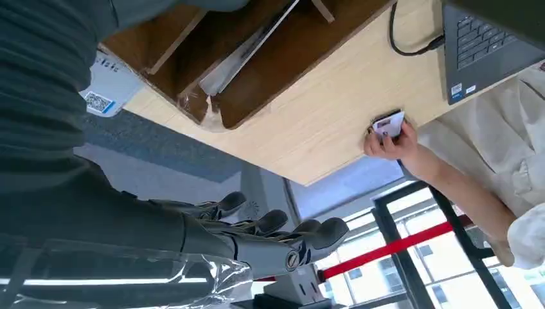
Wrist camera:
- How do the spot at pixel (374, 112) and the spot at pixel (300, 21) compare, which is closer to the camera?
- the spot at pixel (300, 21)
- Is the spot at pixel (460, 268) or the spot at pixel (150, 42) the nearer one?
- the spot at pixel (150, 42)
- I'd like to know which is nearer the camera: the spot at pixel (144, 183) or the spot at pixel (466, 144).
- the spot at pixel (466, 144)
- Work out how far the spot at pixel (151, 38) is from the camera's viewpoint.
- 7.3 in
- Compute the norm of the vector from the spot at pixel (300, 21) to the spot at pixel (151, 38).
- 3.9 in
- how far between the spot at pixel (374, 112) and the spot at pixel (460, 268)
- 133.6 in
